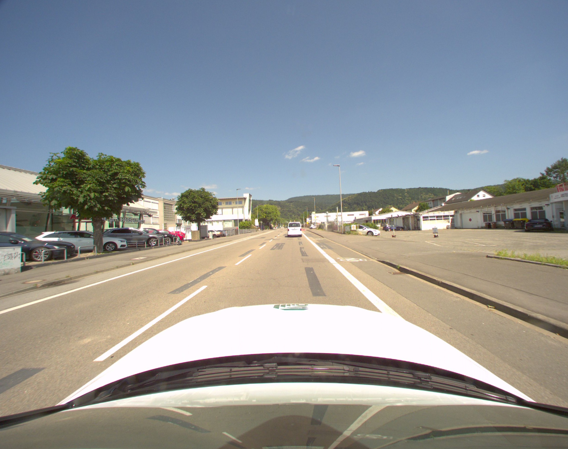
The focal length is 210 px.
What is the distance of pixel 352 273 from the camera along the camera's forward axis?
6.63 metres

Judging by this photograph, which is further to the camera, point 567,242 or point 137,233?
point 137,233

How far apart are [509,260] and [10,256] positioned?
694 inches

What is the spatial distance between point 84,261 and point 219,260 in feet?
24.9

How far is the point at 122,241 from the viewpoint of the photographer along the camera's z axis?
15264 millimetres

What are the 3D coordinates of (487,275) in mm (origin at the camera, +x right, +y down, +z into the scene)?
(4957, 1269, 5277)

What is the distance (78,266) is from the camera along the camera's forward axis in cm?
1006

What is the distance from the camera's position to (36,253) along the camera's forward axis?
1066 centimetres

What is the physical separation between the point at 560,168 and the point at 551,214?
81598 millimetres

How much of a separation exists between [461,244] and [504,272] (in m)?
9.49

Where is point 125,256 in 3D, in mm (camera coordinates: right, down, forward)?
(-10042, 2012, 13141)

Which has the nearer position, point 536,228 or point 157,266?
point 157,266

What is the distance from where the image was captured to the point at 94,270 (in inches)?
356

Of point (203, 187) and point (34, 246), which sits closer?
point (34, 246)

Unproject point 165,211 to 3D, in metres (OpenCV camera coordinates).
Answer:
(-27.39, -2.66, 47.55)

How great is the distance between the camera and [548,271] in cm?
503

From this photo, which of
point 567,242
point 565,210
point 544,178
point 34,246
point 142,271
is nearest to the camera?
point 142,271

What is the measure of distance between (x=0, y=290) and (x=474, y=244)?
839 inches

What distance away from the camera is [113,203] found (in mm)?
13408

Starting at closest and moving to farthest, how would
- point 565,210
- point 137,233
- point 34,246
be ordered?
point 34,246, point 137,233, point 565,210

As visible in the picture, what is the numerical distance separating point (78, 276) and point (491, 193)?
11100cm

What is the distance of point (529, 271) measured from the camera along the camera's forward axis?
516 centimetres

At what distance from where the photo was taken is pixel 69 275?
311 inches
